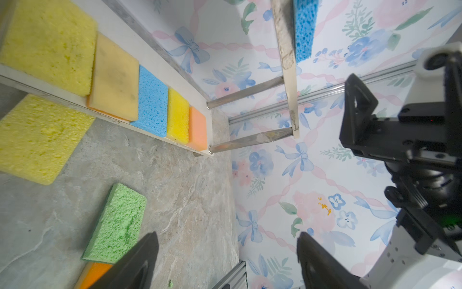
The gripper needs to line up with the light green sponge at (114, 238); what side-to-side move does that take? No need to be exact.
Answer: left by 184 mm
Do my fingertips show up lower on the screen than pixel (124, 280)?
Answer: no
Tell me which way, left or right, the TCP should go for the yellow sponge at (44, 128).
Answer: left
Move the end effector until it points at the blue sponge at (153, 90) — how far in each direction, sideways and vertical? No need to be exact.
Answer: left by 153 mm and up by 36 mm
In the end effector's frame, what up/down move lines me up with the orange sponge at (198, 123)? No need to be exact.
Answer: down by 58 mm
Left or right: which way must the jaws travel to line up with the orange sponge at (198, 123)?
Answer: left
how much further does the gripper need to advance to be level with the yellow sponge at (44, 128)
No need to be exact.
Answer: 156 mm
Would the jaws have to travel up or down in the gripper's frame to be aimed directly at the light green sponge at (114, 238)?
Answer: down
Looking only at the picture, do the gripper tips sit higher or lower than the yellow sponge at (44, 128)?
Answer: lower
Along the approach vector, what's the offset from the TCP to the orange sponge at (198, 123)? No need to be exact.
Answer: 373 mm
